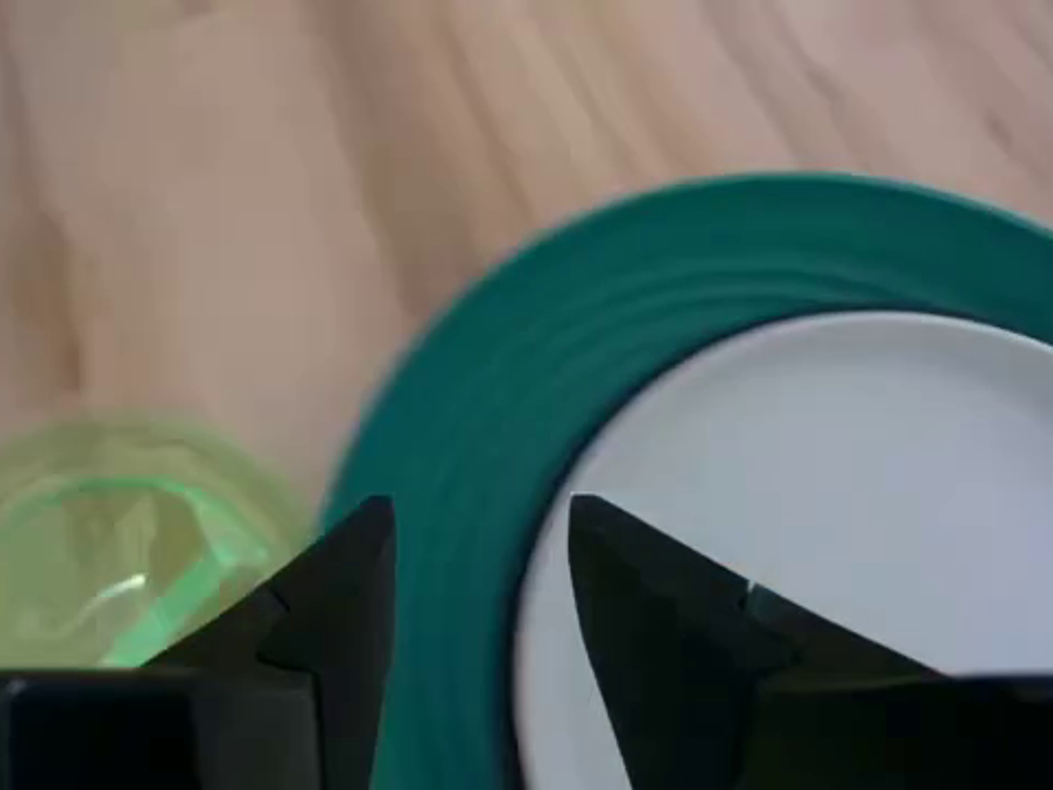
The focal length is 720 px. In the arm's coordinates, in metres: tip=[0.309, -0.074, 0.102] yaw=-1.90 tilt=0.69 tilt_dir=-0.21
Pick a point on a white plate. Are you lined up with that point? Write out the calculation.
White plate: pixel (869, 505)
Going straight down, the gripper lands at: (496, 572)
Offset right in the picture ≈ 0.106 m
Offset up in the picture ≈ 0.018 m
Picture right, in the arm's axes = (cos(yaw), sin(yaw)) = (cos(-1.90), sin(-1.90)) = (-0.323, -0.946)
Picture up, in the arm's axes = (-sin(yaw), cos(yaw)) = (0.946, -0.323)
Move = offset right * picture right + offset up * picture up = 0.106 * (-0.323, -0.946) + 0.018 * (0.946, -0.323) = (-0.017, -0.106) m
Target = tip + move = (0.309, -0.074) + (-0.017, -0.106) = (0.292, -0.180) m
Distance to move = sqrt((-0.017)^2 + (-0.106)^2) = 0.107 m
Lined up (within 0.02 m)? 0.107 >= 0.02, so no
